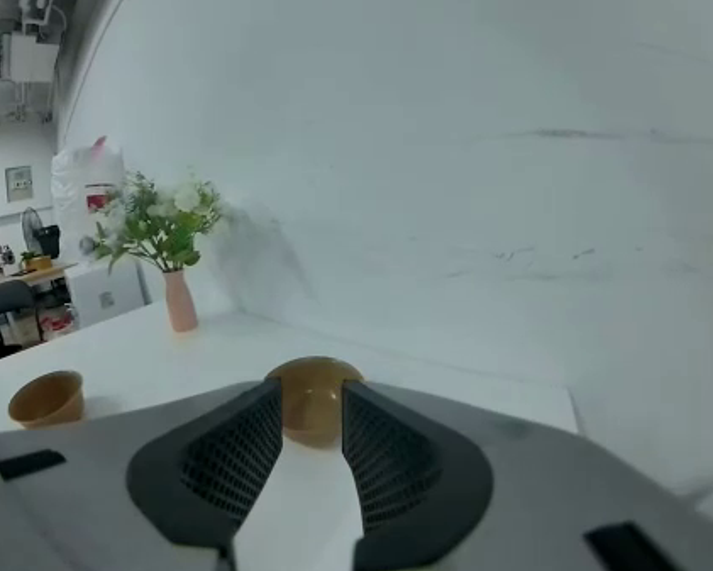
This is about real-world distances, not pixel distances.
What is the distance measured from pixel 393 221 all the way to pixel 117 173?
116.0 centimetres

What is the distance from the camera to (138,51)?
19.20 inches

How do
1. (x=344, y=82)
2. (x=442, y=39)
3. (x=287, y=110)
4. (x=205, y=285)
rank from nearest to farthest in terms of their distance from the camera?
(x=442, y=39) → (x=344, y=82) → (x=287, y=110) → (x=205, y=285)

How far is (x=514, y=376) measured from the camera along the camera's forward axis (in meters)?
0.33

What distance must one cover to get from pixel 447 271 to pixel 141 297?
1.18m

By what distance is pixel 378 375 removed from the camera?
1.190 ft

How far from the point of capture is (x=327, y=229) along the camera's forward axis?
392 mm

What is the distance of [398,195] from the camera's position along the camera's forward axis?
32.7 centimetres

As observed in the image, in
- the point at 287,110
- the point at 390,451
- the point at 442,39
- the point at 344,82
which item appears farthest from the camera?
the point at 287,110

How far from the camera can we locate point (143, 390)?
293 mm

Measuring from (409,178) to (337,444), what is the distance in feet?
1.06

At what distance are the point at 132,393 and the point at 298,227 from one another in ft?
1.24

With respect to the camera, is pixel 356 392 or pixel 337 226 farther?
pixel 337 226

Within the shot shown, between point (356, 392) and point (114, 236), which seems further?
point (114, 236)

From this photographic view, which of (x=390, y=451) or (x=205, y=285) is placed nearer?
(x=390, y=451)

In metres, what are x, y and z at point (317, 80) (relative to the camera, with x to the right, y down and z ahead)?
(-0.049, -0.309, 0.313)

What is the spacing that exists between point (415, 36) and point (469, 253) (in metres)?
0.29

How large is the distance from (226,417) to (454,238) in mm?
311

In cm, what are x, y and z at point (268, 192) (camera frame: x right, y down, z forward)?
(-15.6, -16.8, 41.9)

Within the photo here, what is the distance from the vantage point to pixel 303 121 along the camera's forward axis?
1.134 ft

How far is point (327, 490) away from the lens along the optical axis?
206mm

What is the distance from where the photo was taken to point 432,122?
0.910ft

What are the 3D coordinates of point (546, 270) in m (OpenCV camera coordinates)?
(0.226, -0.013, 0.277)
